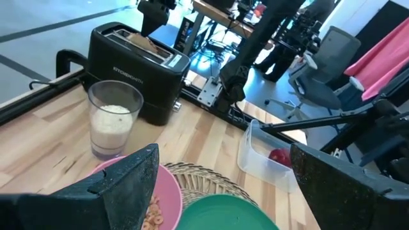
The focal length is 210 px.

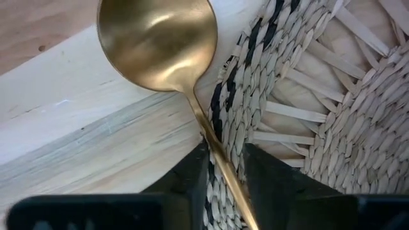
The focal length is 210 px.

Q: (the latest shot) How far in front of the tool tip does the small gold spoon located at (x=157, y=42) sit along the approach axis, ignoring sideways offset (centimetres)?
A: 0.8 cm
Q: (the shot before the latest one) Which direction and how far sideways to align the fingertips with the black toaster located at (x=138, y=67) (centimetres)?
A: left: 15.9 cm
